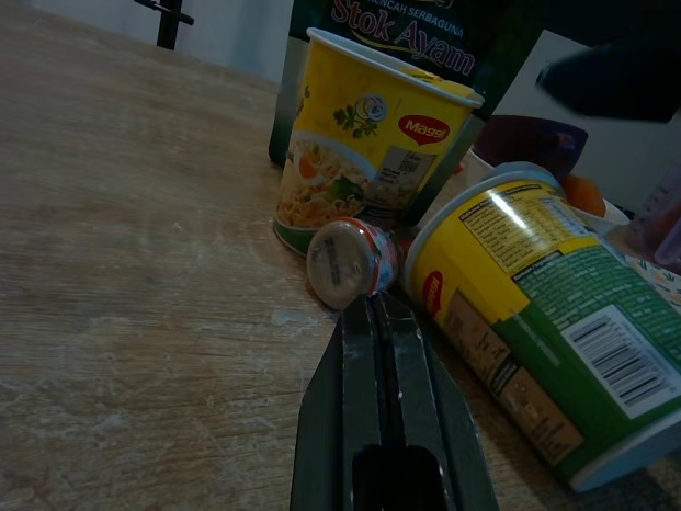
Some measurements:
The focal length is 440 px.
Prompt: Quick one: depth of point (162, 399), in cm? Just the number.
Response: 13.4

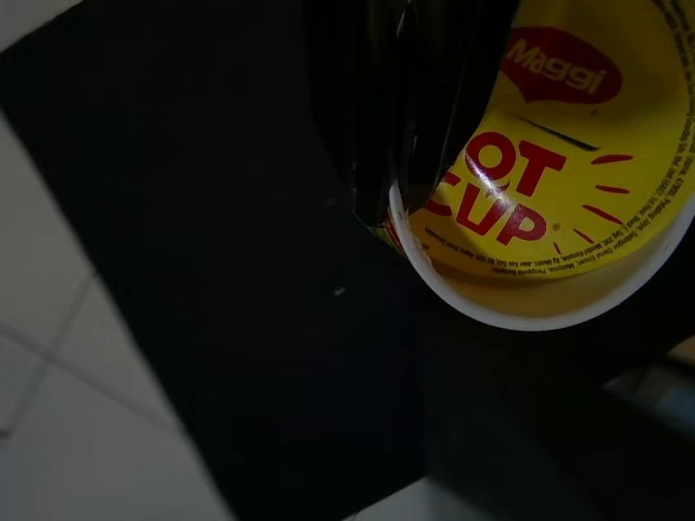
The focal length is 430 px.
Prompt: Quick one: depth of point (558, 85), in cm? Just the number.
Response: 11.0

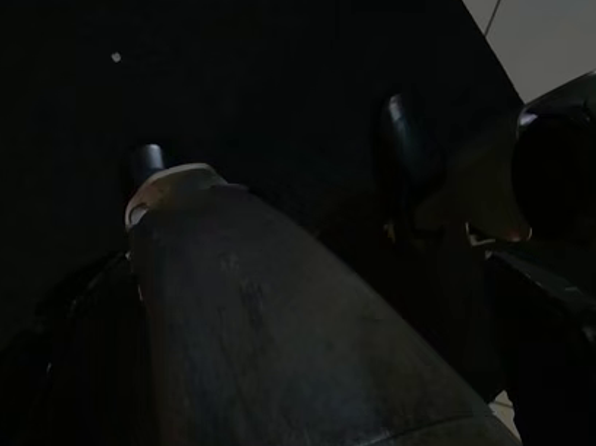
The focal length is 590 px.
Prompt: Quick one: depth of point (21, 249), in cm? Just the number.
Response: 54.2

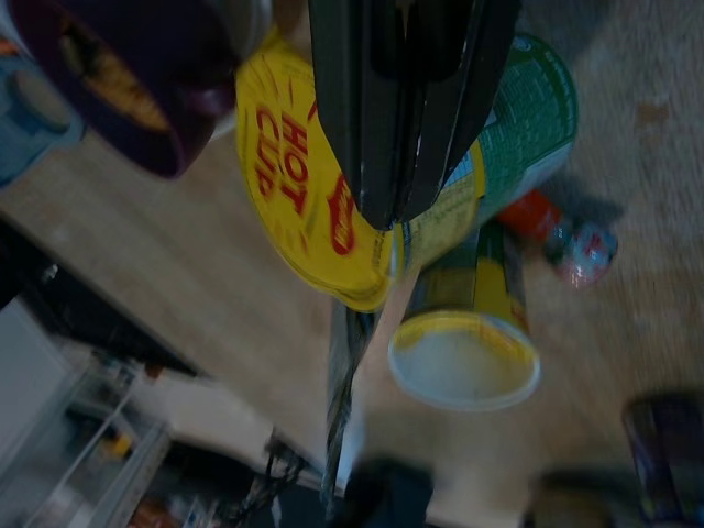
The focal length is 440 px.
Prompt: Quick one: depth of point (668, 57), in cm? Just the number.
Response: 20.0

